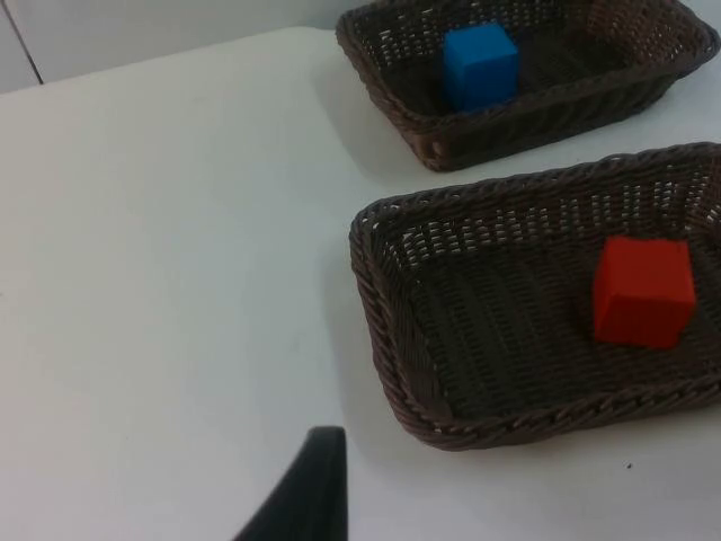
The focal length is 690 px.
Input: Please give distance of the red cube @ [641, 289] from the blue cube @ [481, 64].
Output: 0.249 metres
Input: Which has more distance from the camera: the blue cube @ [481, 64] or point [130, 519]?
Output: the blue cube @ [481, 64]
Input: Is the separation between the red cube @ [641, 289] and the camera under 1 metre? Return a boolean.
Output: true
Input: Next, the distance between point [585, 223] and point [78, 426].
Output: 0.374 metres
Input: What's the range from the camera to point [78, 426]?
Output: 0.448 metres
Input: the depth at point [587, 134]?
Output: 0.609 metres
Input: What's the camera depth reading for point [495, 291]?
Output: 0.486 metres
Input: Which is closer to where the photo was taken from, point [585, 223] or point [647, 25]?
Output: point [585, 223]
